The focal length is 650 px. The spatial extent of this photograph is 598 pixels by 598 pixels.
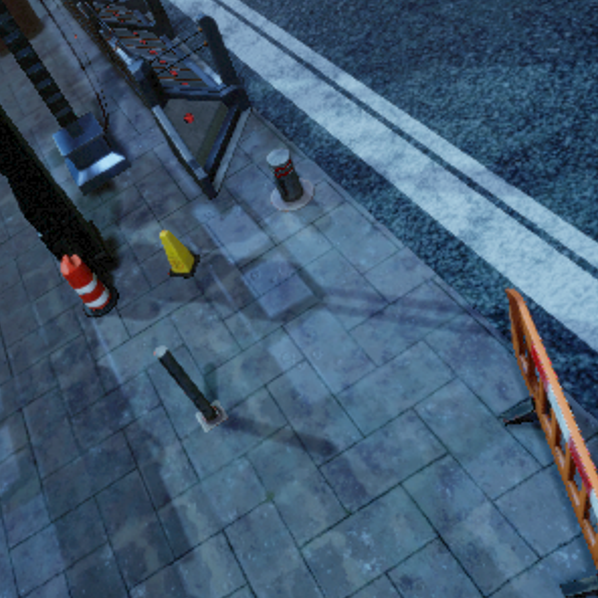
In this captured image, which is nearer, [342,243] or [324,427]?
[324,427]

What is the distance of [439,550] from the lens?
4.51 m

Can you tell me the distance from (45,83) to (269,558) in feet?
17.5

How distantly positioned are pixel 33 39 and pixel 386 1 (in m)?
6.28

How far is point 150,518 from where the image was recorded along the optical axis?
199 inches

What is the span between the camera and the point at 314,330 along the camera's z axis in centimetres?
568

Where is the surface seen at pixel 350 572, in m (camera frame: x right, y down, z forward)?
(0.29, 1.79, 4.54)

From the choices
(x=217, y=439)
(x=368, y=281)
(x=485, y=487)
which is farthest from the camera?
(x=368, y=281)

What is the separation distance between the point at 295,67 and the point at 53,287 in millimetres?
3990

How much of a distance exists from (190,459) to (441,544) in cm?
194

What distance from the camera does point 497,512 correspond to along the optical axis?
4.56m

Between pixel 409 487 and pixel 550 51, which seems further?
pixel 550 51

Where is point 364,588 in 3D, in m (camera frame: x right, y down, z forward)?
(0.38, 1.85, 4.47)

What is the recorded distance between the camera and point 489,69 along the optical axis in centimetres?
699

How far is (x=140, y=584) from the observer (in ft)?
15.7

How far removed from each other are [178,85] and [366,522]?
504 cm

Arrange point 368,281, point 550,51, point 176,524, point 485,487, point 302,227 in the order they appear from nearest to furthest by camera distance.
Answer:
point 485,487 → point 176,524 → point 368,281 → point 302,227 → point 550,51

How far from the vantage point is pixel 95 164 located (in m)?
7.49

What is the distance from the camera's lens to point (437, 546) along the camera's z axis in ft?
14.8

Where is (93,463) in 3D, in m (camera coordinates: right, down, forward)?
(-1.78, 1.40, 5.44)

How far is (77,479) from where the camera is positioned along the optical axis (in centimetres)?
538

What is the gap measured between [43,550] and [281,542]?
197 cm
